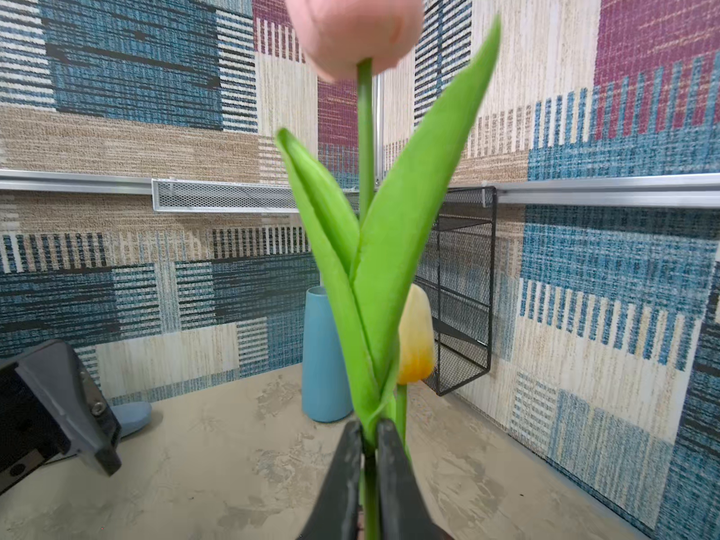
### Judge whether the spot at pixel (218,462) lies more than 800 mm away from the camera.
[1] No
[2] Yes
1

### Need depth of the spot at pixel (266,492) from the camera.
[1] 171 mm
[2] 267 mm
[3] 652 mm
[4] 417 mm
4

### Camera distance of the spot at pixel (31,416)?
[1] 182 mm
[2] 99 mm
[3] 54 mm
1

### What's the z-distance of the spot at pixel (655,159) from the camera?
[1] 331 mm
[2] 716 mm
1

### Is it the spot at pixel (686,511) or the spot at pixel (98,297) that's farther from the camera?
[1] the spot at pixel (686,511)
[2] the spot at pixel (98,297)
2

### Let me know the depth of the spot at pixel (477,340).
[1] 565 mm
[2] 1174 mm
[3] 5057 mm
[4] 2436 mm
1

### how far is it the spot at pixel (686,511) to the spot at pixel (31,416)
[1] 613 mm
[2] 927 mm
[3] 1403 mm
1

